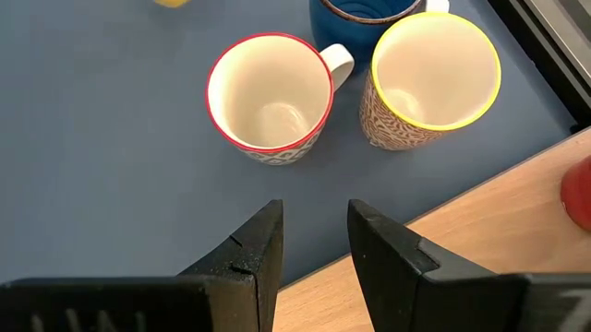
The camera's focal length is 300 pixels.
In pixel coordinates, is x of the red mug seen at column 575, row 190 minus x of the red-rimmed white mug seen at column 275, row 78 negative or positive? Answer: Positive
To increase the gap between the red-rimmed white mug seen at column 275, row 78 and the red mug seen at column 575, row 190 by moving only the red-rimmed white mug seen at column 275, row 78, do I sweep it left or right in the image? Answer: Left
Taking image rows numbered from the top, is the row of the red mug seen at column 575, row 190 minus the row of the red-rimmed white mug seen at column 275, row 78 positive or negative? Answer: Positive
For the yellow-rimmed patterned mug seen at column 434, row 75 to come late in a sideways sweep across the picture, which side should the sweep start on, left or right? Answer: Left
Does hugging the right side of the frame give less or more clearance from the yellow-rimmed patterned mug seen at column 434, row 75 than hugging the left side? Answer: Less
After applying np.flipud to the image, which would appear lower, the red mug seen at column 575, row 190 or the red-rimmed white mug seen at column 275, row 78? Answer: The red-rimmed white mug
